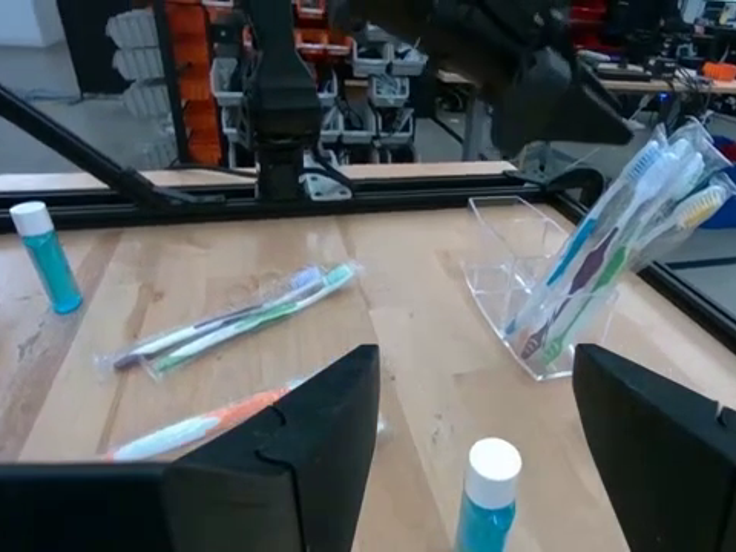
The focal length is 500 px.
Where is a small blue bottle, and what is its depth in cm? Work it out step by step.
Pixel: (29, 213)
Edge pixels: (24, 203), (71, 311)
Size in pixels = sqrt((71 - 24)^2 + (311 - 203)^2) = 118 px
True size: about 9.4 cm
Distance = focal length * true size / size in pixels = 500 * 9.4 / 118 = 39.8 cm
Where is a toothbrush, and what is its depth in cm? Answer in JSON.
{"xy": [339, 276], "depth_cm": 47.2}
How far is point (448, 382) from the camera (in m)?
0.378
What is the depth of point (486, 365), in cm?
39.7
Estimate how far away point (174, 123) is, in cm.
235.7
